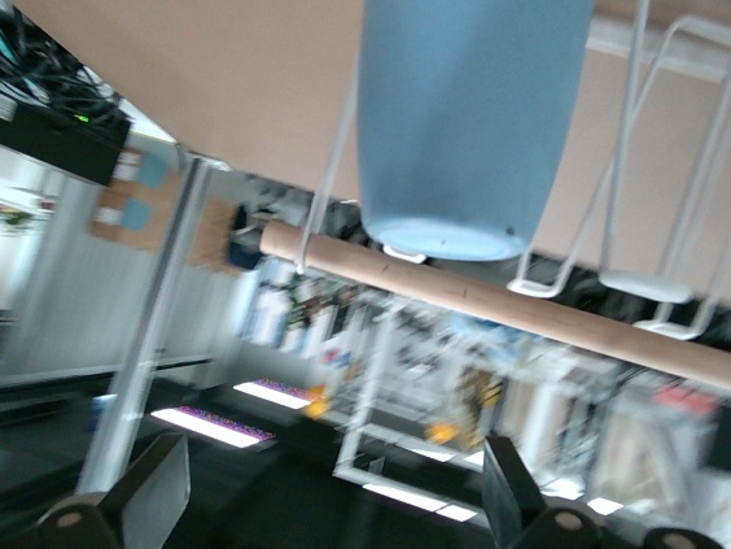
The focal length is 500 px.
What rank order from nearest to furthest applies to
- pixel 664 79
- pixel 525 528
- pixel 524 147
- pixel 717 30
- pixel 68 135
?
pixel 525 528 → pixel 524 147 → pixel 717 30 → pixel 664 79 → pixel 68 135

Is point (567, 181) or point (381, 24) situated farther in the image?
point (567, 181)

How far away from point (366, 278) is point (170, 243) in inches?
33.92

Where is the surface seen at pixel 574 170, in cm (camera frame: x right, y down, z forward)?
(20.5, -10.2, 49.0)

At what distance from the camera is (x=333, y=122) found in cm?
55.9

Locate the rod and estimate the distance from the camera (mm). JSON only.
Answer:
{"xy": [543, 319], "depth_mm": 190}

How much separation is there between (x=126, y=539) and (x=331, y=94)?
0.44 m

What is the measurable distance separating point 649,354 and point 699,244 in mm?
503

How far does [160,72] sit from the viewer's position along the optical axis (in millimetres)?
565

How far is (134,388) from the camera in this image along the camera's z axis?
0.98 metres

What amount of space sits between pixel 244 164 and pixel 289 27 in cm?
53.9

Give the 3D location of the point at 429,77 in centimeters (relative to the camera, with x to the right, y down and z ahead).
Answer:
(1.7, -5.2, 13.1)

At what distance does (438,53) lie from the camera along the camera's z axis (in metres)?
0.13

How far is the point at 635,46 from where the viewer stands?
0.610 ft

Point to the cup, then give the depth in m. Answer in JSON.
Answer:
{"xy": [467, 101], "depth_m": 0.128}

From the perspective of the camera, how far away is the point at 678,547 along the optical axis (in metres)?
0.09

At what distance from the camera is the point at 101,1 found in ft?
1.42

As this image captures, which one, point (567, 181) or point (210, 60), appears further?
point (567, 181)

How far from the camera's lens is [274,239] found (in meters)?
0.20
